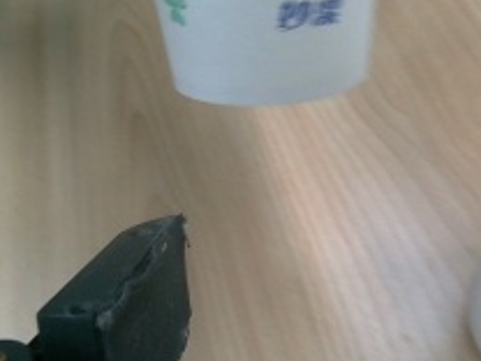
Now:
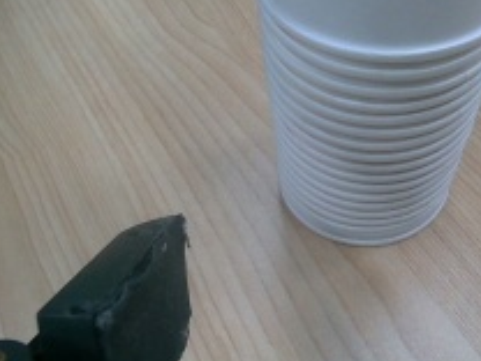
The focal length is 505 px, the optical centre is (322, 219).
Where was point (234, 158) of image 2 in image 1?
[419, 271]
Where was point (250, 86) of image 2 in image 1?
[440, 189]
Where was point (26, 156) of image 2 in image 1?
[207, 227]
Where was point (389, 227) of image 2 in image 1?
out of view
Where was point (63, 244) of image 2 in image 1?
[236, 335]
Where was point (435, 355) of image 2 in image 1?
out of view
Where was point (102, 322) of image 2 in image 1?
on the gripper
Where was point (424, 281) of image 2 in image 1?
out of view
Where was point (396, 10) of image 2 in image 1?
out of view
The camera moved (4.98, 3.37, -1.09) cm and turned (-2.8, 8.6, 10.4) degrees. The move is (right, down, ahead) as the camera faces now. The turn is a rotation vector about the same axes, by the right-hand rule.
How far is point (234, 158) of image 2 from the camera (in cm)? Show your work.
In image 1: (419, 271)
Lens distortion: small
With the camera's turn undone = (419, 271) rotated by (2.8, -8.6, -10.4) degrees = (348, 234)
Parallax in x = 348 − 234 = 114 px
Pixels from centre = 348 − 322 = 26 px
Depth = (focal length × move right − pixels from centre × move ahead) ÷ parallax = (505 × 4.98 − 26 × (-1.09)) ÷ 114 = (2514.9 − (-28.34)) ÷ 114 = 2543.24 ÷ 114 = 22.3 cm
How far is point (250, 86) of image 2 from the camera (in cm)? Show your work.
In image 1: (440, 189)
Lens distortion: small
With the camera's turn undone = (440, 189) rotated by (2.8, -8.6, -10.4) degrees = (354, 151)
Parallax in x = 354 − 250 = 104 px
Pixels from centre = 354 − 322 = 32 px
Depth = (focal length × move right − pixels from centre × move ahead) ÷ parallax = (505 × 4.98 − 32 × (-1.09)) ÷ 104 = (2514.9 − (-34.88)) ÷ 104 = 2549.78 ÷ 104 = 24.5 cm
